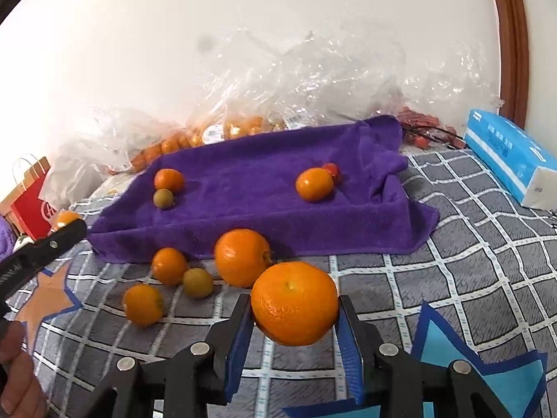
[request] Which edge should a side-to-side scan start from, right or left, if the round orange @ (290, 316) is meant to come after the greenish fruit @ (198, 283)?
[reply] left
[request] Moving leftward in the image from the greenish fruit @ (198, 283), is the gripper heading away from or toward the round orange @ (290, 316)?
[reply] away from
